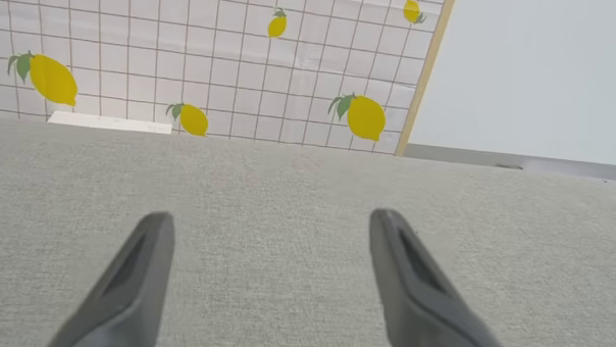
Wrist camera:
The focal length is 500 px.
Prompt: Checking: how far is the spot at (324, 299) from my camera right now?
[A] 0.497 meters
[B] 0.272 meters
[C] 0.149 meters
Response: [B]

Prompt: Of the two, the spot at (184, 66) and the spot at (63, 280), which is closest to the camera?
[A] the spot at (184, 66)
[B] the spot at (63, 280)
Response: [B]

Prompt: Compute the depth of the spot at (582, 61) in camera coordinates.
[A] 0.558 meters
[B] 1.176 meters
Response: [B]

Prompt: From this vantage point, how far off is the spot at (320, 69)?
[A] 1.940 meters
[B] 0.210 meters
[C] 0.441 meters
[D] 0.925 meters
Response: [D]

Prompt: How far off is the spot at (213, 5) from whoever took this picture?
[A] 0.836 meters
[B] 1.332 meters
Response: [A]

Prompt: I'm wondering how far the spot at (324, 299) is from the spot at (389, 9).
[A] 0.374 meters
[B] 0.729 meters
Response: [B]

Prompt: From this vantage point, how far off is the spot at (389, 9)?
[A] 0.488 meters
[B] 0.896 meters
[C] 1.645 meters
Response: [B]

